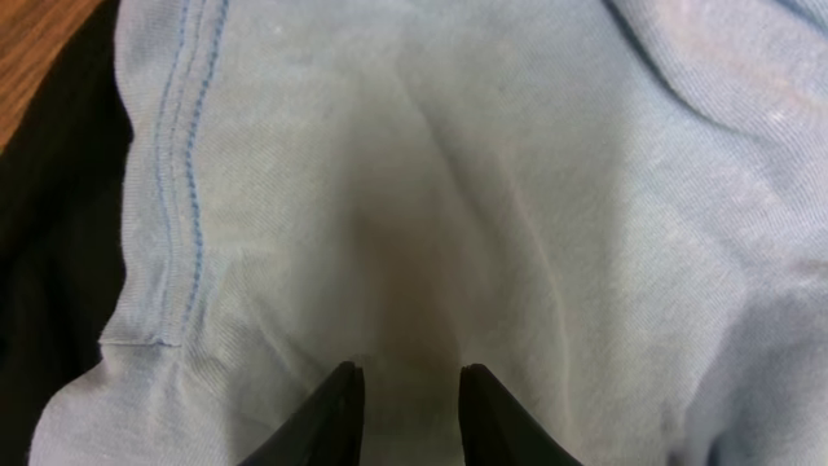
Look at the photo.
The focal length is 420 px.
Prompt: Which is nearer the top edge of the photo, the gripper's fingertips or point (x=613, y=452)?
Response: the gripper's fingertips

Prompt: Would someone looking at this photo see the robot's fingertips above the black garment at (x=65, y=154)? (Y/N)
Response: N

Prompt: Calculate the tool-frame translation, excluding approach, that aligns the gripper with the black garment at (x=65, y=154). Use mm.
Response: 83 millimetres to the left; 46 millimetres up

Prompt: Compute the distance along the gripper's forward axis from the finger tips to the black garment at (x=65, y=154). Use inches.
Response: 1.0 inches

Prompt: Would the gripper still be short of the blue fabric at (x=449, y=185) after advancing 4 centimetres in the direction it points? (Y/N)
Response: N

